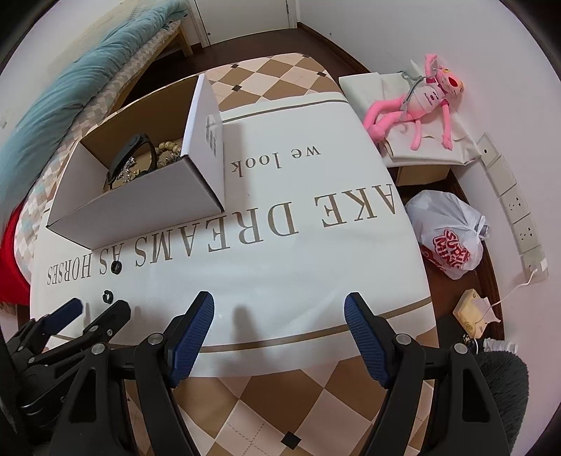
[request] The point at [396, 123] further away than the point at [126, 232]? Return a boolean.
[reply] True
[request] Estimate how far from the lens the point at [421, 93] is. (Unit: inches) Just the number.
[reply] 17.0
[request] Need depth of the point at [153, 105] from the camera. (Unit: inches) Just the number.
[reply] 6.4
